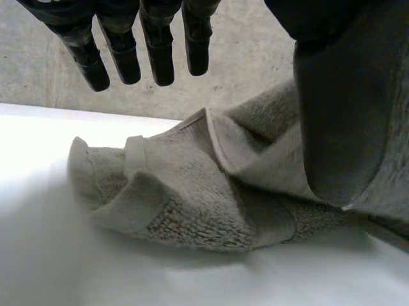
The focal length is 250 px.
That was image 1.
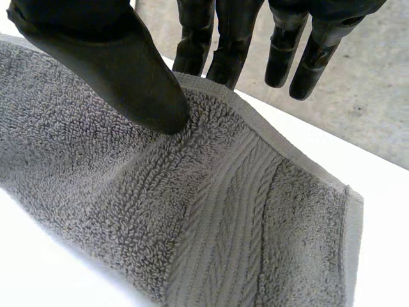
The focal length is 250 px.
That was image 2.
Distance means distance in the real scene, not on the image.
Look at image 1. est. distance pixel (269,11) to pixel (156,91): 17 inches
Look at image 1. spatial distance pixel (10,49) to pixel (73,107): 6 inches
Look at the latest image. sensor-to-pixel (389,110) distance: 21 inches
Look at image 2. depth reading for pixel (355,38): 21 inches
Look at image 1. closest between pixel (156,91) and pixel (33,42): Pixel (33,42)
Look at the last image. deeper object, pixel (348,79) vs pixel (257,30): Pixel (257,30)
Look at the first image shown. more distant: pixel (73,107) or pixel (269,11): Pixel (269,11)
